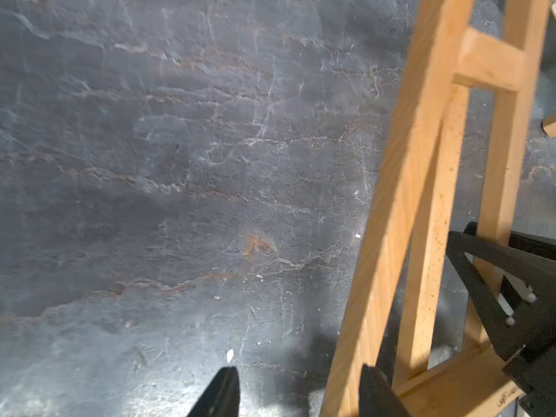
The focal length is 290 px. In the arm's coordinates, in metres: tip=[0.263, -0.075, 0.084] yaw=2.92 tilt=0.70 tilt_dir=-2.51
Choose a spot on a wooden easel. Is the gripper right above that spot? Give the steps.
Wooden easel: pixel (452, 396)
Spot straight below the gripper: (232, 324)
Offset right in the picture ≈ 0.115 m
Offset up in the picture ≈ -0.043 m
Picture right, in the arm's axes = (cos(yaw), sin(yaw)) = (cos(2.92), sin(2.92)) = (-0.976, 0.220)
Picture up, in the arm's axes = (-sin(yaw), cos(yaw)) = (-0.220, -0.976)
Move = offset right · picture right + offset up · picture up = 0.115 · (-0.976, 0.220) + (-0.043) · (-0.220, -0.976) = (-0.103, 0.067) m
New position = tip + move = (0.263, -0.075) + (-0.103, 0.067) = (0.160, -0.008) m
Distance to move = √((-0.103)² + 0.067²) = 0.123 m
Lined up (within 0.02 m)? 0.123 ≥ 0.02, so no
